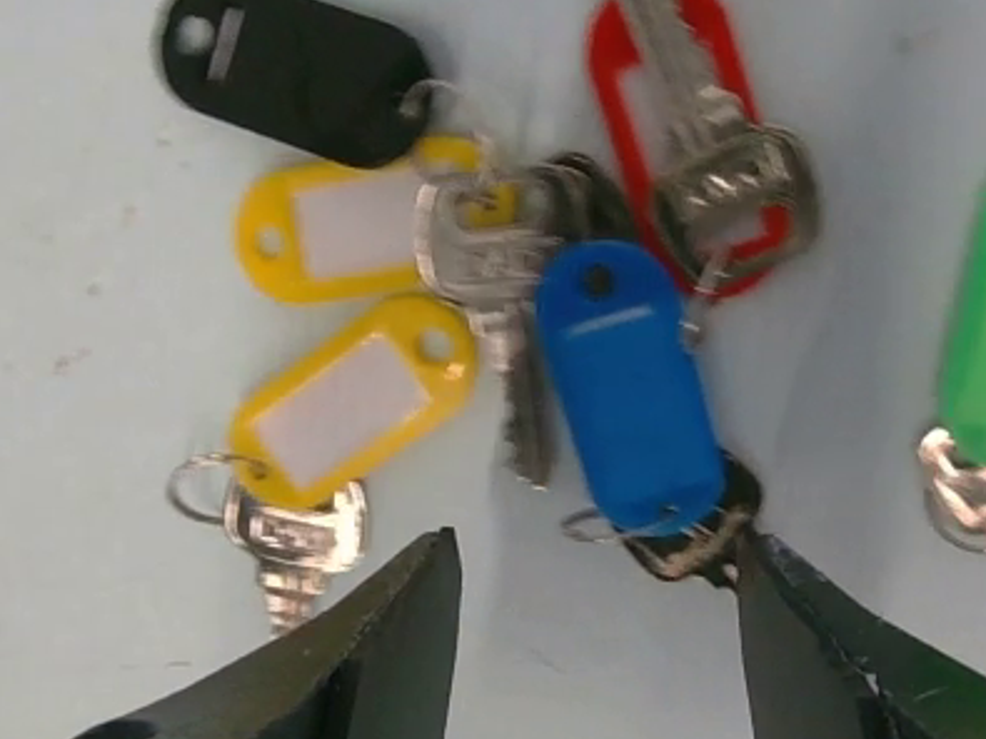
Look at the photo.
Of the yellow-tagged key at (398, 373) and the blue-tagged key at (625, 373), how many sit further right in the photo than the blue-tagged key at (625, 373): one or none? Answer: none
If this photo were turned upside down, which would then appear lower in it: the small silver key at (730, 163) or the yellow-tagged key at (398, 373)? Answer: the small silver key
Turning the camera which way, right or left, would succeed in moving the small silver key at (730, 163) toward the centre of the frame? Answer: right
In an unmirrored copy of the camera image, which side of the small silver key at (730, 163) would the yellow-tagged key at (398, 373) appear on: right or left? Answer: left
